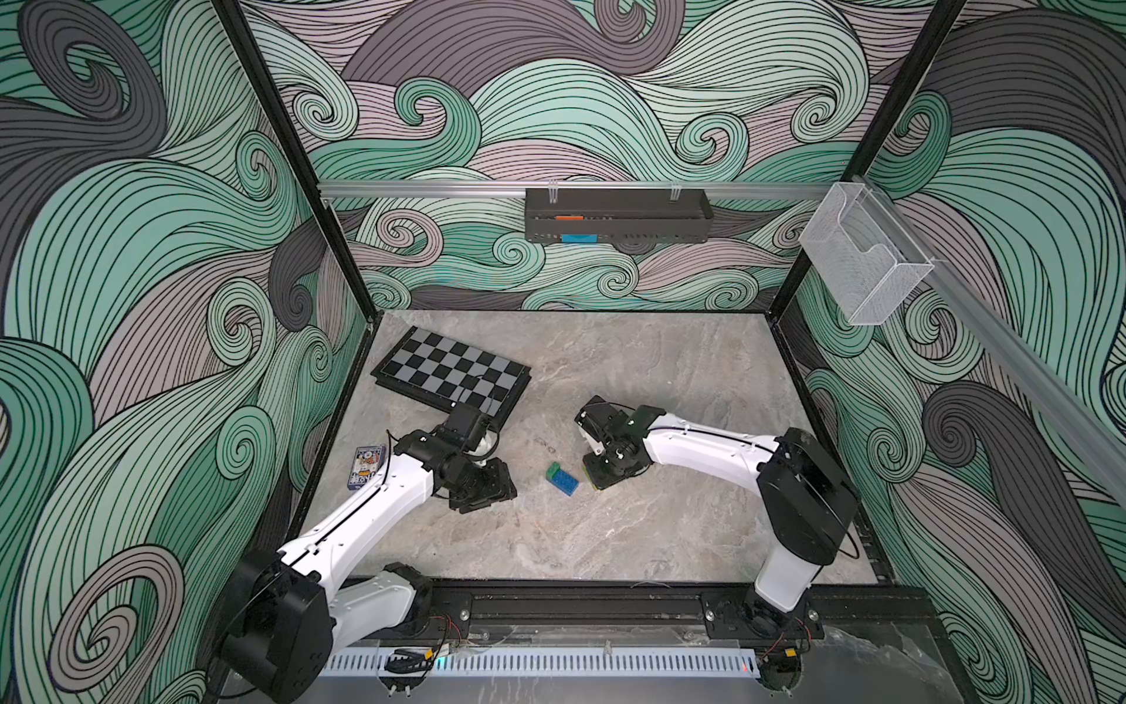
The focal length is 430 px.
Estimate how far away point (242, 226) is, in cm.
77.0
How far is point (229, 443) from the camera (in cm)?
73.4
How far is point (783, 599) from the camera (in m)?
0.61
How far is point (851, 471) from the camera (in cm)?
96.9
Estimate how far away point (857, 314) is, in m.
0.81
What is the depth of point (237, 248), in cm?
75.5
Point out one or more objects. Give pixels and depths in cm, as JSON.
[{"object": "black base rail", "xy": [472, 613], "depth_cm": 75.2}, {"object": "black grey chessboard", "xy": [461, 380], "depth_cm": 103.3}]
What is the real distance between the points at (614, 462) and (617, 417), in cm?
8.4
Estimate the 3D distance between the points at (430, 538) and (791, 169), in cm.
109.9
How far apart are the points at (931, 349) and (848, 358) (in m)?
0.21
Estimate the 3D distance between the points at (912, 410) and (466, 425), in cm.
83.3
